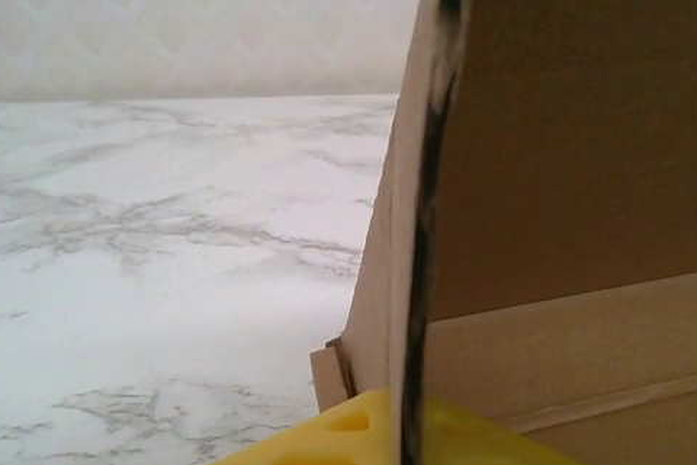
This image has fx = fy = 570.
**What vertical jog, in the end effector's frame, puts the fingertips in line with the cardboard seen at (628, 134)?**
up 1.5 inches

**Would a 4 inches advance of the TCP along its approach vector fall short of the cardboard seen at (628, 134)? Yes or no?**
no

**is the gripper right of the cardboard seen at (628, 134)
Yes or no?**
no

